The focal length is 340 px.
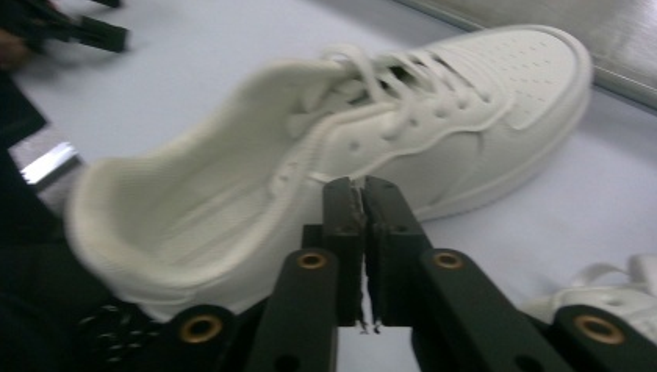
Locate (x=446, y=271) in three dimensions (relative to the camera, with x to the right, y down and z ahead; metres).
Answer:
(0.023, 0.017, 0.066)

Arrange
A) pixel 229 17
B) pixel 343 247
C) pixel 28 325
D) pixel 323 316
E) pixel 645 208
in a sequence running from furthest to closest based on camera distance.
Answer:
1. pixel 229 17
2. pixel 28 325
3. pixel 645 208
4. pixel 343 247
5. pixel 323 316

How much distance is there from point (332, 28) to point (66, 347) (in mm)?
332

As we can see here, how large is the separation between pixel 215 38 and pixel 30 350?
0.285 m

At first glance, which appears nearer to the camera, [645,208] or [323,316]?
[323,316]

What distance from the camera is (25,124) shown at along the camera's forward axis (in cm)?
34.4

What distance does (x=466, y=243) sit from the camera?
197 mm

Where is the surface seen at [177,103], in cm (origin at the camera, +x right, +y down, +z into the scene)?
(-12.6, -6.9, 28.3)

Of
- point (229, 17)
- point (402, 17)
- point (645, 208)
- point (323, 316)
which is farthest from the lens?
point (229, 17)

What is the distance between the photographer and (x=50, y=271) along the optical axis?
0.956 feet

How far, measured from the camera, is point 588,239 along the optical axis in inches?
7.45

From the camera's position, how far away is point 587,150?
0.217 metres

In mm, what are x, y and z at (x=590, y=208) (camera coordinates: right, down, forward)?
(154, 13, 198)

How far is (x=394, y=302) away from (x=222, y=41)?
0.312 metres

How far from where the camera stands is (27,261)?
298 mm

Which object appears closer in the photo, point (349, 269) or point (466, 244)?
point (349, 269)

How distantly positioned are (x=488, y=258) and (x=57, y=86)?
0.389 meters

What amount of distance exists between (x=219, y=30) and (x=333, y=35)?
114 millimetres

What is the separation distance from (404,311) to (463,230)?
0.456 ft

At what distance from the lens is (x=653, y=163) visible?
0.207 metres

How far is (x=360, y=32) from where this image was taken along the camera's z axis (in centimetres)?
30.0

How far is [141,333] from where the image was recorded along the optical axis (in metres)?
0.261

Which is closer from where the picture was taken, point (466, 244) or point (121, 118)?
point (466, 244)
